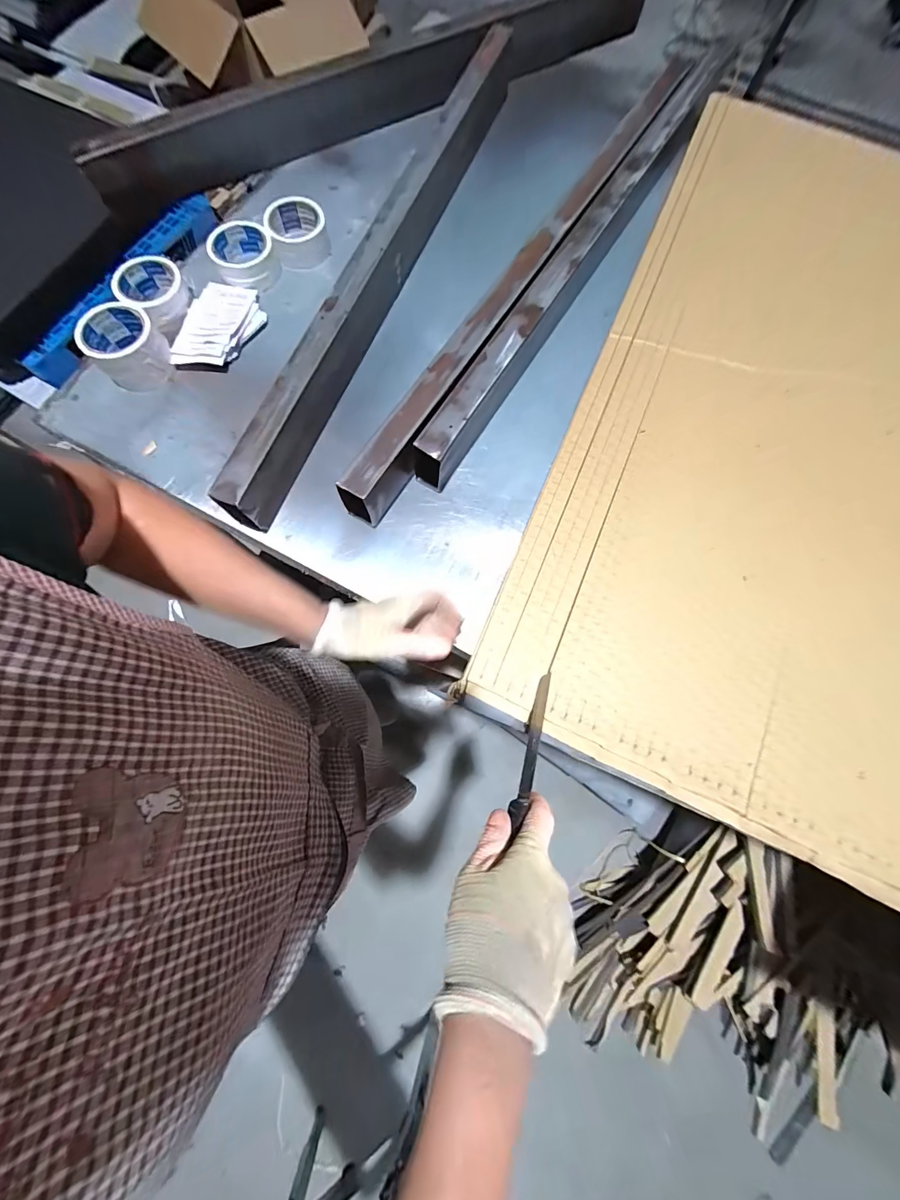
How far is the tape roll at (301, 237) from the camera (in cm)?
65.4
